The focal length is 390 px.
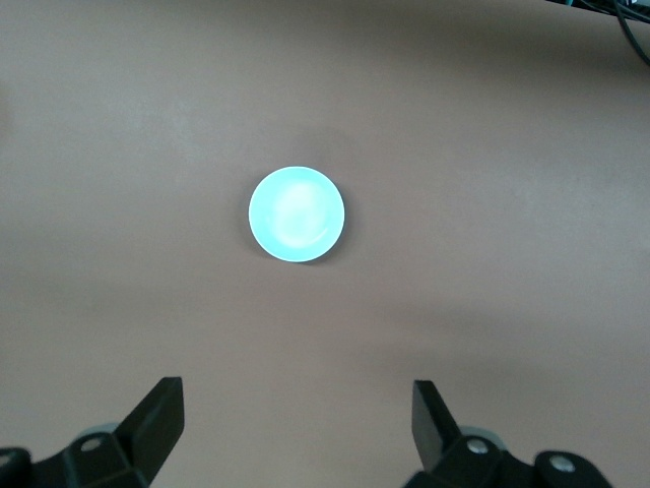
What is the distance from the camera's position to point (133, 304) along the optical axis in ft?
1.798

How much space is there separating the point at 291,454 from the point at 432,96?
53.9 centimetres

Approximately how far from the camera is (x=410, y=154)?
0.527 meters

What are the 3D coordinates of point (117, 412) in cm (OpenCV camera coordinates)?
(-30.4, 24.1, 56.3)

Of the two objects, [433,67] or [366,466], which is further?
[366,466]

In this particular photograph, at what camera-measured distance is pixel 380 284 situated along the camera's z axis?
0.544 m

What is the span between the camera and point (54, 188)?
1.750 ft

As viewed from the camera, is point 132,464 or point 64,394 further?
point 64,394

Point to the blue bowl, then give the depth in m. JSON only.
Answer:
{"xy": [296, 214], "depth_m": 0.528}

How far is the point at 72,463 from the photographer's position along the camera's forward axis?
0.099 metres

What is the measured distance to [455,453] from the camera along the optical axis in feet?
0.337

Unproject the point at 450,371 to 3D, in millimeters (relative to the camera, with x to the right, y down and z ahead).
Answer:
(174, 178, 555)

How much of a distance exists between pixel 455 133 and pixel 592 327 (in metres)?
0.334

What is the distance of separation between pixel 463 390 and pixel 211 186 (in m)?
0.454

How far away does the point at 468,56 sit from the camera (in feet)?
1.686

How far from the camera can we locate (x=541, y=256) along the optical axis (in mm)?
539

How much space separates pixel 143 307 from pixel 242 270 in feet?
0.490

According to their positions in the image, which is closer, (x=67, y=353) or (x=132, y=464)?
(x=132, y=464)
